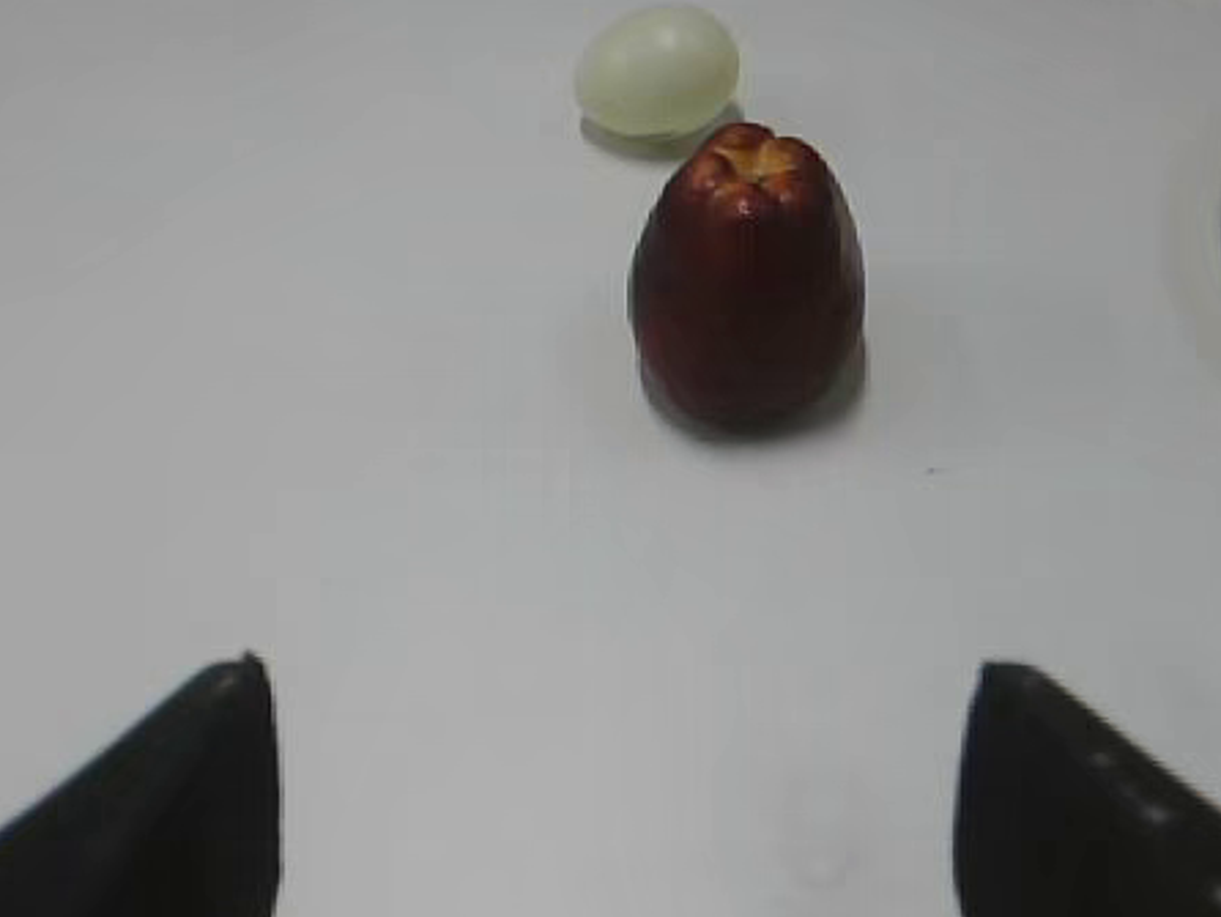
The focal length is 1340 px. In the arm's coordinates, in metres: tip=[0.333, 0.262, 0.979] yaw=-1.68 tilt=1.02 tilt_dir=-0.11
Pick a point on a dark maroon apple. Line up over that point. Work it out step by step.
Dark maroon apple: at (751, 261)
Where the gripper would land: below the image
Gap right in the image ≈ 0.041 m
Gap up in the image ≈ 0.214 m
Image right, in the arm's axes = (cos(yaw), sin(yaw)) = (cos(-1.68), sin(-1.68)) = (-0.109, -0.994)
Image up, in the arm's axes = (-sin(yaw), cos(yaw)) = (0.994, -0.109)
Move = gap right × image right + gap up × image up = 0.041 × (-0.109, -0.994) + 0.214 × (0.994, -0.109) = (0.208, -0.064) m
Goal = tip + move = (0.333, 0.262) + (0.208, -0.064) = (0.541, 0.198) m
Distance to move = √(0.208² + (-0.064)²) = 0.218 m
Lined up before the move (within 0.02 m)? 0.218 ≥ 0.02, so no
